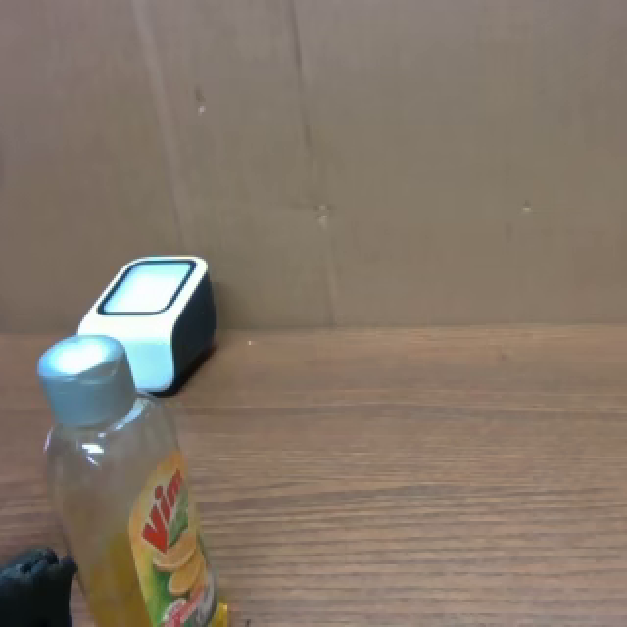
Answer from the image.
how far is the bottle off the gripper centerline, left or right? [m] left: 0.110 m
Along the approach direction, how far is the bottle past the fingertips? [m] approx. 0.129 m
